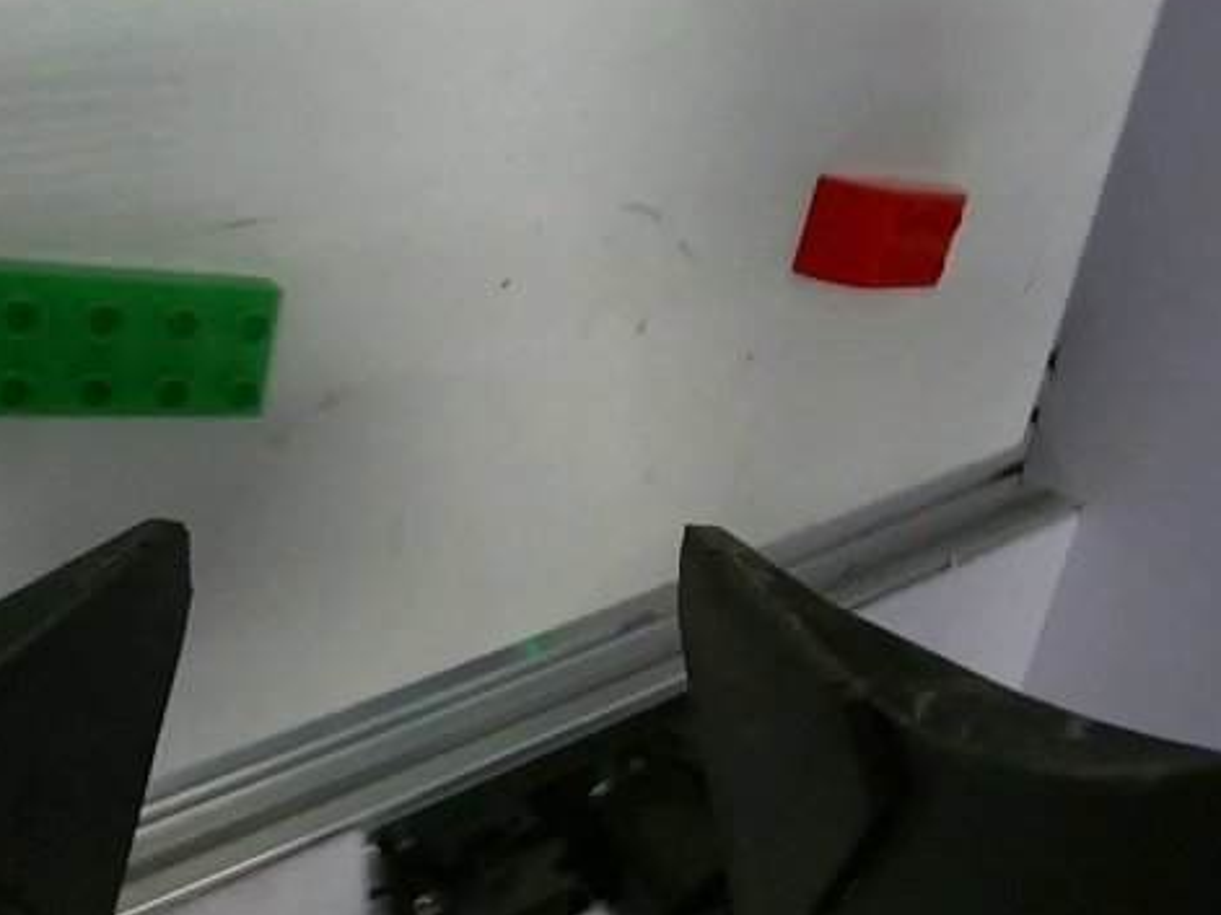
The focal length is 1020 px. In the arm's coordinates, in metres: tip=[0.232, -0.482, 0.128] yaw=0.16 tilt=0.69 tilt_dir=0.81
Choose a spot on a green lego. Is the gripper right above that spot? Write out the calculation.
Green lego: pixel (73, 343)
Where the gripper would land: (196, 330)
Offset right in the image ≈ -0.026 m
Offset up in the image ≈ 0.003 m
Image right, in the arm's axes = (cos(yaw), sin(yaw)) = (cos(0.16), sin(0.16)) = (0.987, 0.159)
Image up, in the arm's axes = (-sin(yaw), cos(yaw)) = (-0.159, 0.987)
Move = offset right · image right + offset up · image up = -0.026 · (0.987, 0.159) + 0.003 · (-0.159, 0.987) = (-0.026, -0.001) m
Target = tip + move = (0.232, -0.482) + (-0.026, -0.001) = (0.206, -0.483) m
Length of the move = √((-0.026)² + (-0.001)²) = 0.026 m
Lined up (within 0.02 m)? 0.026 ≥ 0.02, so no
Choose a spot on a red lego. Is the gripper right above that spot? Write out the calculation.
Red lego: pixel (880, 234)
Where the gripper would land: (196, 330)
Offset right in the image ≈ 0.212 m
Offset up in the image ≈ -0.009 m, ignoring height (the point only appears above the landing spot because of the viewpoint)
Image right, in the arm's axes = (cos(yaw), sin(yaw)) = (cos(0.16), sin(0.16)) = (0.987, 0.159)
Image up, in the arm's axes = (-sin(yaw), cos(yaw)) = (-0.159, 0.987)
Move = offset right · image right + offset up · image up = 0.212 · (0.987, 0.159) + (-0.009) · (-0.159, 0.987) = (0.211, 0.025) m
Target = tip + move = (0.232, -0.482) + (0.211, 0.025) = (0.443, -0.457) m
Length of the move = √(0.211² + 0.025²) = 0.212 m
Lined up (within 0.02 m)? 0.212 ≥ 0.02, so no
